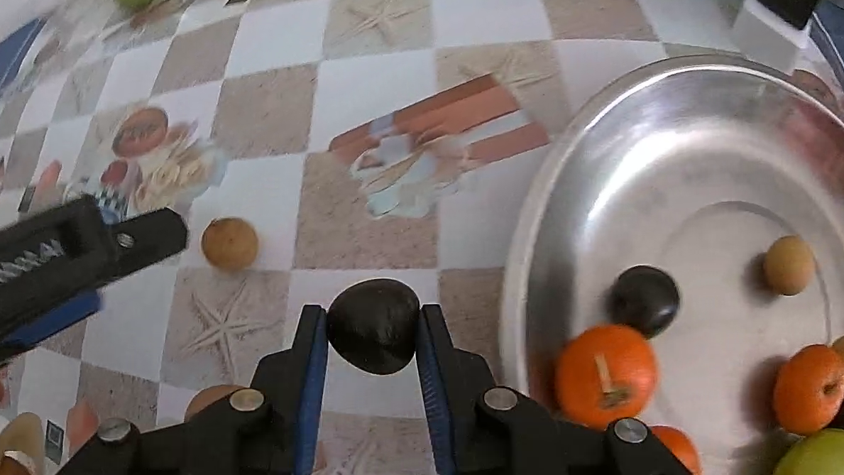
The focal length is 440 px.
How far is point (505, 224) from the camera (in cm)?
17.8
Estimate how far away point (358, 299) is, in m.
0.12
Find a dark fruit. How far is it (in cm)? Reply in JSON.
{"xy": [373, 322], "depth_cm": 11.2}
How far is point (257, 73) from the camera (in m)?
0.26
